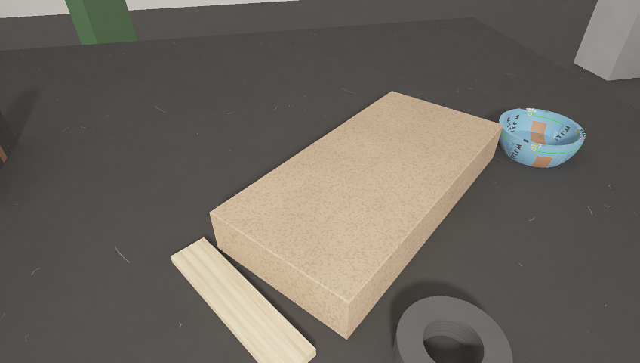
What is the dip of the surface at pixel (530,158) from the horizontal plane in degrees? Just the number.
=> 69
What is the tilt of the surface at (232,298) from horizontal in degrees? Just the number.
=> 0
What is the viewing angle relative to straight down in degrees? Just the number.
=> 52
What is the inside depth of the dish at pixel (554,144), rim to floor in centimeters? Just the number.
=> 2
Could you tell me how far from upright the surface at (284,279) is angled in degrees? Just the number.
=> 0
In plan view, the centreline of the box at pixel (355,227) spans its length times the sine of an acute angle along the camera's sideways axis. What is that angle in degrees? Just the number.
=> 39
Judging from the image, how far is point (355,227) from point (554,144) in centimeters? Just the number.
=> 26
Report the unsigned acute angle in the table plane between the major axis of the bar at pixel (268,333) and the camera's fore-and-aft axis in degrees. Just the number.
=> 43
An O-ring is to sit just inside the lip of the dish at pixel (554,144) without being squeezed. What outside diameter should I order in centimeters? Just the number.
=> 7
